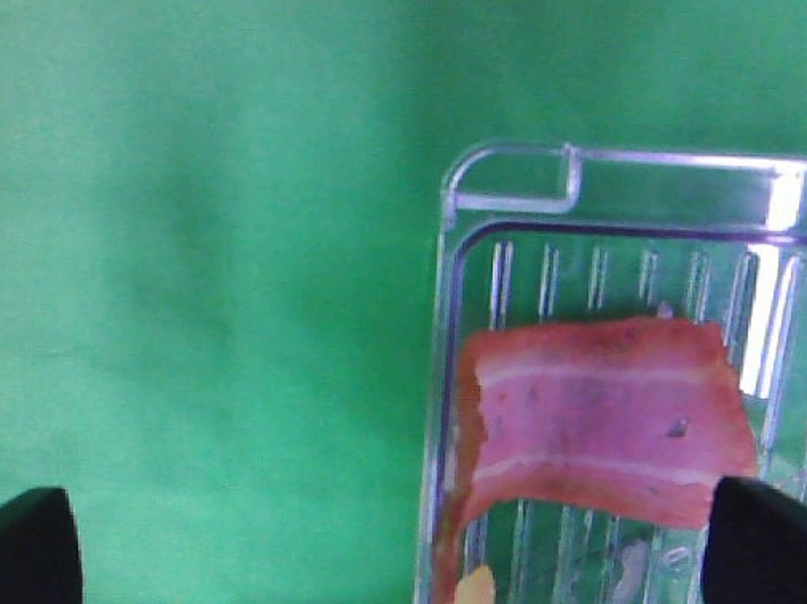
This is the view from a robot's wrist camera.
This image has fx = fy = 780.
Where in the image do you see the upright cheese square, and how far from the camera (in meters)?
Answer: not found
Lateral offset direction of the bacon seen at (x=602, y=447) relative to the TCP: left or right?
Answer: right
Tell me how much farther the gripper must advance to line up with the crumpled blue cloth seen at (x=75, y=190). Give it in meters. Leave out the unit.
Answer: crumpled blue cloth not found
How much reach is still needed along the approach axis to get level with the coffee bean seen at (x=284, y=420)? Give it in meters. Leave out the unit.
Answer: not in view
